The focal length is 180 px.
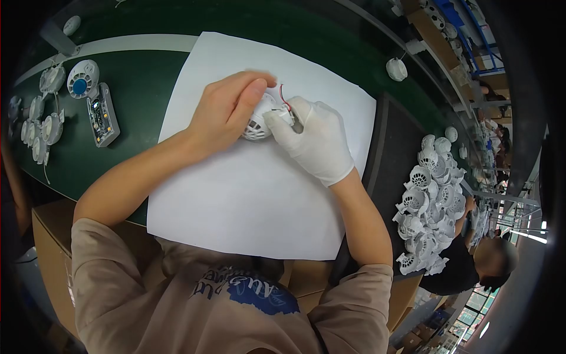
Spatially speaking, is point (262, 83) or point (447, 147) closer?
point (262, 83)

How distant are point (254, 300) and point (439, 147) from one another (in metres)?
0.577

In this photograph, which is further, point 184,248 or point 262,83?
point 184,248

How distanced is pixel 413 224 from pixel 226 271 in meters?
0.411

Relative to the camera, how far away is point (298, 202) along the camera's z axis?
300 mm

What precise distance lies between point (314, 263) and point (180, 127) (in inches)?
15.12

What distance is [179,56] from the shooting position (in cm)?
21.3

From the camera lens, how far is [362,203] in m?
0.254

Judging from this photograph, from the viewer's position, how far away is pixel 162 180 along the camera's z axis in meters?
0.212

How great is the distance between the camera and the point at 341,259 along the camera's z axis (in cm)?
32.5

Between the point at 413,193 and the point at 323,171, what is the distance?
322 mm

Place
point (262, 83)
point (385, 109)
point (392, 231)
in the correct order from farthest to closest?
point (392, 231) → point (385, 109) → point (262, 83)

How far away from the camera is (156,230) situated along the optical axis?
0.786 feet

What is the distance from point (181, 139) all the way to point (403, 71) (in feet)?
1.722

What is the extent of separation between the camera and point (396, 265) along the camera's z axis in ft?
1.191

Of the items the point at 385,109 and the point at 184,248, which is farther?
the point at 184,248

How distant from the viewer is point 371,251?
10.36 inches

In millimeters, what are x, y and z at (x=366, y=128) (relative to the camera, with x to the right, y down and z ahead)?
(184, -106, 327)

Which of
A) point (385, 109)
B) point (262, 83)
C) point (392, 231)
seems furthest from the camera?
point (392, 231)

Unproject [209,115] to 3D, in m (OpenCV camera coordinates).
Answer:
(-0.070, -0.068, 0.174)

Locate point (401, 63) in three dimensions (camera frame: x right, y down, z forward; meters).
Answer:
(0.326, -0.307, 0.314)

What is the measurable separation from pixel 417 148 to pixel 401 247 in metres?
0.268

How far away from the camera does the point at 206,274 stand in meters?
0.275
